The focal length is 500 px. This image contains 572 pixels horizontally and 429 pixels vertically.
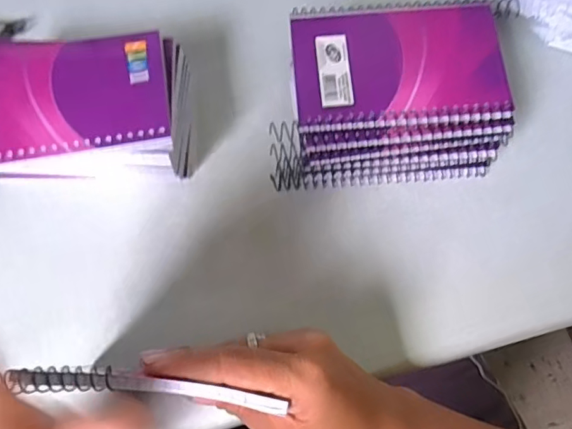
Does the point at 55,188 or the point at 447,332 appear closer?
the point at 447,332

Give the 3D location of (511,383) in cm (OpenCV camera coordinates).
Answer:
(49.3, 37.1, 103.6)

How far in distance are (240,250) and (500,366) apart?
36.37 inches

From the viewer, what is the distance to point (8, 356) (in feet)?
1.037

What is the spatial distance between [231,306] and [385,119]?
0.507 ft

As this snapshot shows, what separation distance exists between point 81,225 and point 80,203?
17 mm

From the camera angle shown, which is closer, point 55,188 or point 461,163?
point 461,163

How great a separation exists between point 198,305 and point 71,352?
0.082 m

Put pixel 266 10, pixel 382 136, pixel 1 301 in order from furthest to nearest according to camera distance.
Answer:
pixel 266 10
pixel 1 301
pixel 382 136

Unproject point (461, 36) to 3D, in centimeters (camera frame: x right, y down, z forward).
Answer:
(11.1, -11.2, 31.1)

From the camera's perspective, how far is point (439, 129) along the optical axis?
0.297 meters

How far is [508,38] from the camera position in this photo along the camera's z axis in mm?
376

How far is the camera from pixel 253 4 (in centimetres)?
41.0

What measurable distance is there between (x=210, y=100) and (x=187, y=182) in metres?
0.070

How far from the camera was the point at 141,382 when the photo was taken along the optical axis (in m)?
0.234

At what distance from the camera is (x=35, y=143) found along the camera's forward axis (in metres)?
0.308

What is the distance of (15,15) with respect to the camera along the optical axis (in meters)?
0.412

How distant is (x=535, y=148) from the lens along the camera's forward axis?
34.8 cm

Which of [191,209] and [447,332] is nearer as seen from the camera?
[447,332]

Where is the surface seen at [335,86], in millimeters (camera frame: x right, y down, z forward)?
(31, -78, 304)

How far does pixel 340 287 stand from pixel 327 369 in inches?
3.71

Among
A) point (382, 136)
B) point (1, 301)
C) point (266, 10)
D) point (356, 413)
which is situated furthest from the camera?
point (266, 10)
